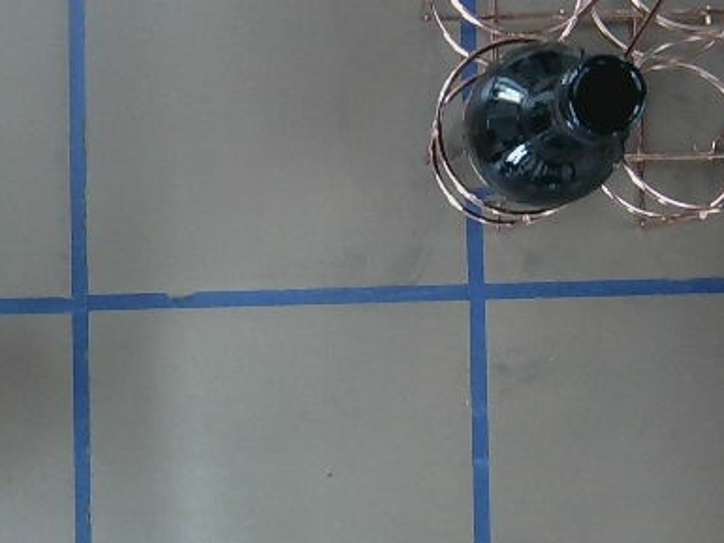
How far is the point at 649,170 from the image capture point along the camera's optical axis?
1.739 feet

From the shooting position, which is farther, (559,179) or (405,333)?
(405,333)

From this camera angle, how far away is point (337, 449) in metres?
0.532

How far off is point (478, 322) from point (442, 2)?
0.197m

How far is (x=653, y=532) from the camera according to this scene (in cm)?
52.4

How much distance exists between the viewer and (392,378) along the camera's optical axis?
53.2 cm

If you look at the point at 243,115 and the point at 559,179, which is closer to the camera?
the point at 559,179

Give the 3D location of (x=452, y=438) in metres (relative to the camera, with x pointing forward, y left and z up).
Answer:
(0.530, -0.055, -0.102)

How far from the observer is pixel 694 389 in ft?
1.723

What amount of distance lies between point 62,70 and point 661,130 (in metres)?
0.368

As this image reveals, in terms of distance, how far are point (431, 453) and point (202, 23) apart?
29.9 cm

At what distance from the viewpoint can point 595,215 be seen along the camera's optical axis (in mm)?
530

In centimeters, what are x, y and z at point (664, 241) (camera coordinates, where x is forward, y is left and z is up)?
(52.9, -18.4, 1.8)

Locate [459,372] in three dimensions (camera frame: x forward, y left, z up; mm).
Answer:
(531, -60, -62)

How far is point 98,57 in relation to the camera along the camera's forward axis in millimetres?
545

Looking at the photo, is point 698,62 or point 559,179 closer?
point 559,179

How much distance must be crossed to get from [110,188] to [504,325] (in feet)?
0.840

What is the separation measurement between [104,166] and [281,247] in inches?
4.71

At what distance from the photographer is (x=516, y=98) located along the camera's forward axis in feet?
1.187

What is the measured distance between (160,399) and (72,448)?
0.062 metres

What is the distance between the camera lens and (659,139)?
529 millimetres
